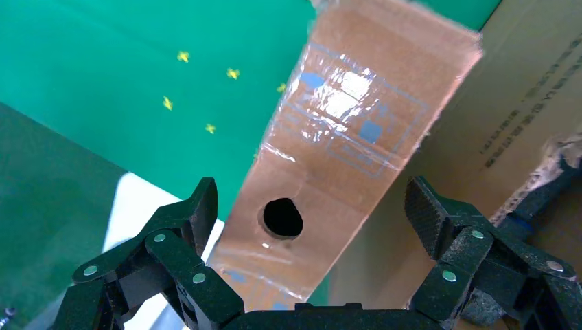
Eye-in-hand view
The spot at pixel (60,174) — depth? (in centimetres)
47.8 centimetres
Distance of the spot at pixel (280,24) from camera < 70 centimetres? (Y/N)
Y
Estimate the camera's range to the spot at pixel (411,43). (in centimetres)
10.8 centimetres
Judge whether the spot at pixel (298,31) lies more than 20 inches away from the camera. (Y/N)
N
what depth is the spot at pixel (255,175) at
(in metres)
0.126 metres
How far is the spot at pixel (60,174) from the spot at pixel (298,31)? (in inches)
17.4 inches
